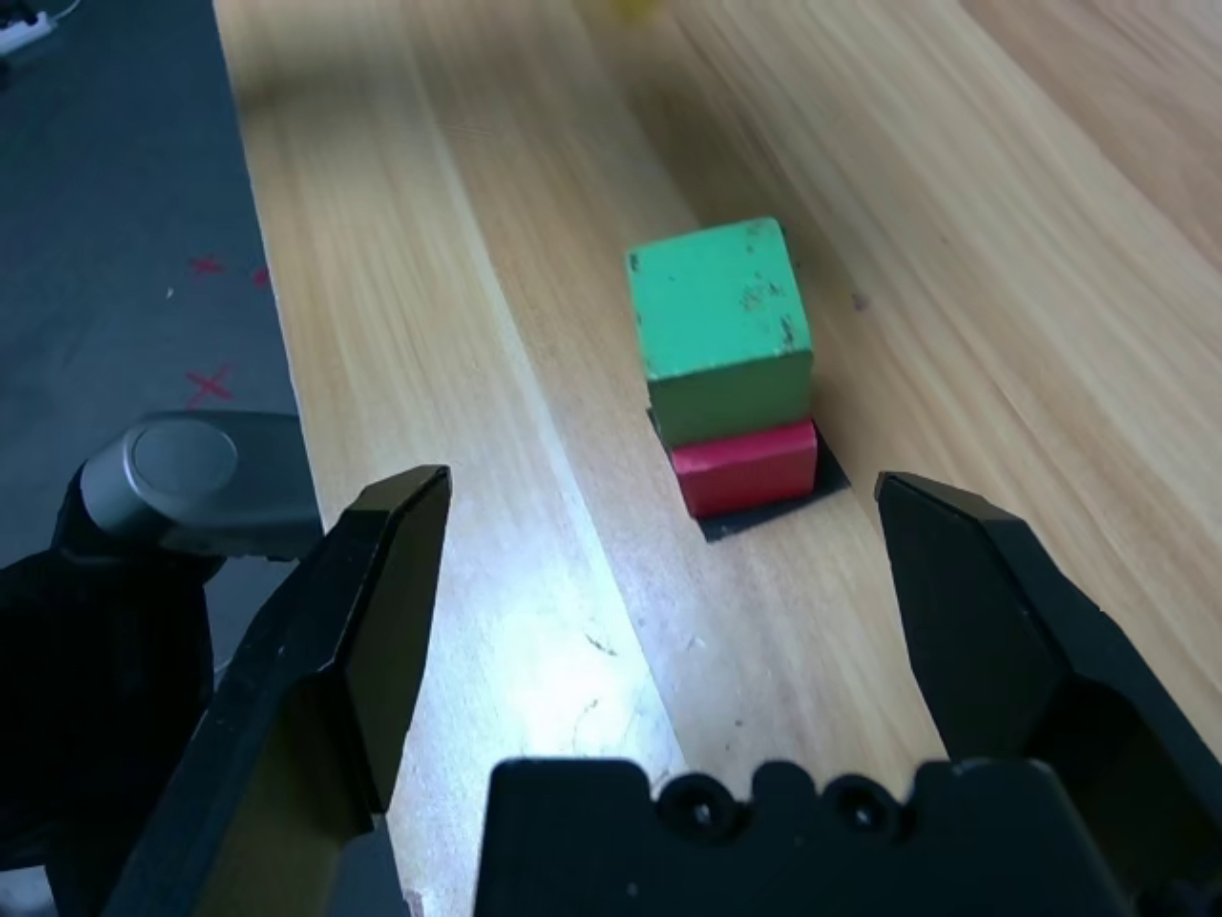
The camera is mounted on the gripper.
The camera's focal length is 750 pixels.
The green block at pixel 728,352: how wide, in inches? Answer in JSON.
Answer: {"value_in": 1.5}
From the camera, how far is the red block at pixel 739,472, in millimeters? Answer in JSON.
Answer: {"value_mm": 216}
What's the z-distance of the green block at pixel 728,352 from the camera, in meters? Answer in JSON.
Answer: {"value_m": 0.178}
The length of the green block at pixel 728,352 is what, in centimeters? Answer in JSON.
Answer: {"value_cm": 5.5}
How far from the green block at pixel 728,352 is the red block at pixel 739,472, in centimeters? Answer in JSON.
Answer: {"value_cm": 4.8}
